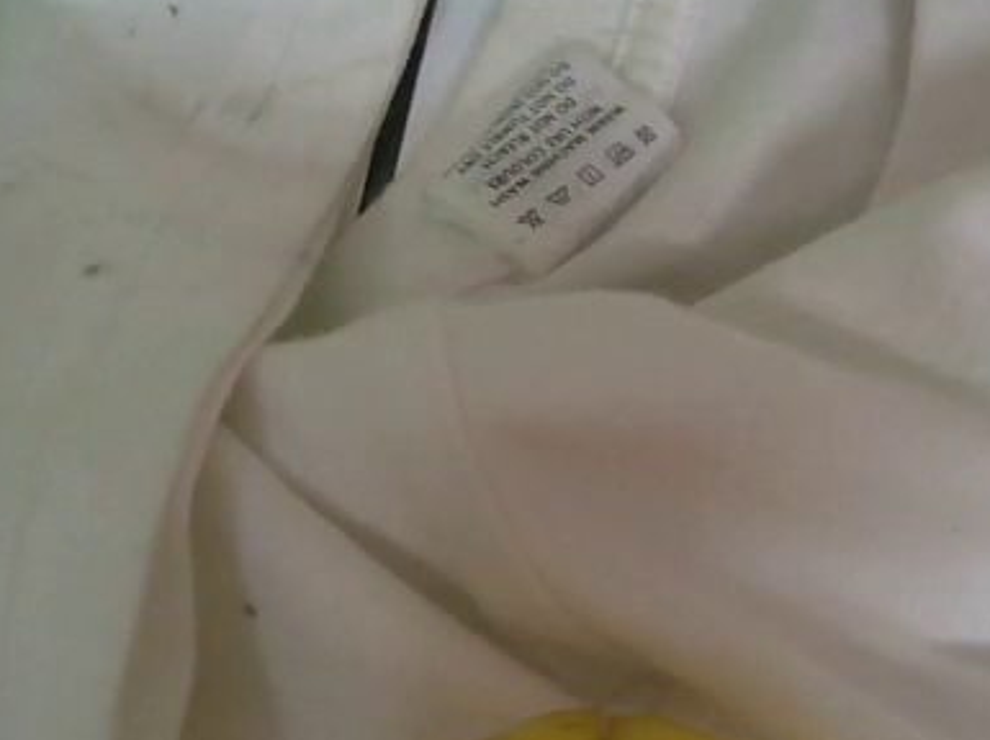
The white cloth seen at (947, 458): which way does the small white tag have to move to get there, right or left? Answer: Right
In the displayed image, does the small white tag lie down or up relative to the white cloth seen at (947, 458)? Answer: Up
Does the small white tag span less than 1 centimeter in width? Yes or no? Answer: No
